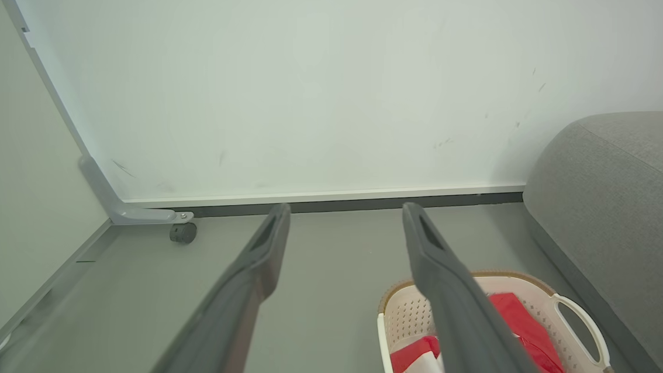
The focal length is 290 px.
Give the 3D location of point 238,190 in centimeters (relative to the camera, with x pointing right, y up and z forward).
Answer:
(-25.6, -1.0, 79.4)

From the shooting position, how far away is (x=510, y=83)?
2.130 feet

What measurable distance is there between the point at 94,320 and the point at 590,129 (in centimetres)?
109.4

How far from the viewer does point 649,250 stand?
1.238ft

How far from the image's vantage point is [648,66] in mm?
620

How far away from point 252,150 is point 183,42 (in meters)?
0.267

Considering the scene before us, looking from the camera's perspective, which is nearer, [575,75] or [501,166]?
[575,75]

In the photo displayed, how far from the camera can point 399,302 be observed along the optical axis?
0.467 metres

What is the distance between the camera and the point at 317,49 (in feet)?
2.015

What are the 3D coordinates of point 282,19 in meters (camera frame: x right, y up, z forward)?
(-0.097, 0.337, 0.584)

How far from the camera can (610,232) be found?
0.439m

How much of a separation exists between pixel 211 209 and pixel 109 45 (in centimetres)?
43.8

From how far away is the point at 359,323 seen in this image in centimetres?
55.6

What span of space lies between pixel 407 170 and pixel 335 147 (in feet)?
0.684

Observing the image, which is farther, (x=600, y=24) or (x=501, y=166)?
(x=501, y=166)

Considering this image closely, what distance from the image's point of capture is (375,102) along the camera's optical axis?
673 millimetres

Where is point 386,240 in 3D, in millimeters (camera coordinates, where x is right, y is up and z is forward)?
(148, -143, 736)

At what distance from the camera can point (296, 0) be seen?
56.8 centimetres

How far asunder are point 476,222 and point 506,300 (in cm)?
34.0

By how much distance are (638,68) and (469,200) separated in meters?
0.508
